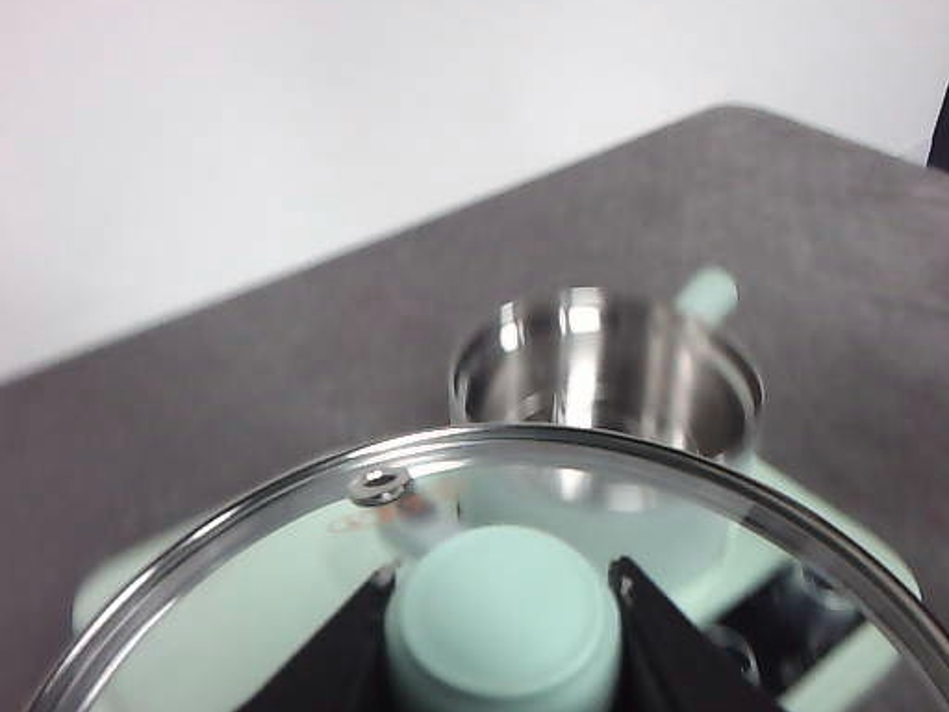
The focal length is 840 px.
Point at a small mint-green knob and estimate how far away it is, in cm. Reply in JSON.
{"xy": [503, 625], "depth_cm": 10.4}
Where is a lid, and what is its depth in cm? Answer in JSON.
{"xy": [816, 616], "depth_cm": 41.2}
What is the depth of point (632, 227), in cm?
82.2
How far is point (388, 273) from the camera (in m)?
0.761
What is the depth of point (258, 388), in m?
0.634
